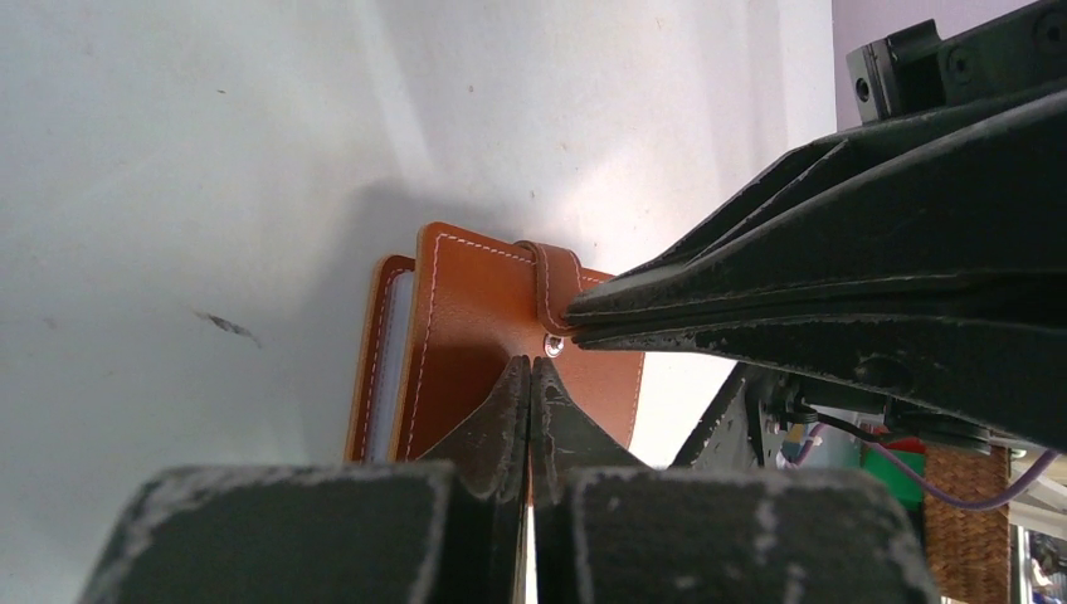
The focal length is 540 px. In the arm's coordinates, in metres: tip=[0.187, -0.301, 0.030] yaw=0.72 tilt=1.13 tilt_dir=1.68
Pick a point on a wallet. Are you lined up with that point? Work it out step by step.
Wallet: at (468, 302)
Where the gripper would land if lowered vertically: (530, 368)
Gap right in the picture ~ -0.020 m
Gap up in the picture ~ 0.019 m
Picture right, in the arm's axes = (cos(yaw), sin(yaw)) = (cos(0.72), sin(0.72)) = (0.752, 0.659)
Picture up, in the arm's axes = (-sin(yaw), cos(yaw)) = (-0.659, 0.752)
Move = gap right * picture right + gap up * picture up = -0.020 * (0.752, 0.659) + 0.019 * (-0.659, 0.752) = (-0.028, 0.001) m
Goal = tip + move = (0.187, -0.301) + (-0.028, 0.001) = (0.159, -0.300) m
Length of the move = sqrt((-0.028)**2 + 0.001**2) = 0.028 m
Lined up (within 0.02 m)? 0.028 >= 0.02, so no
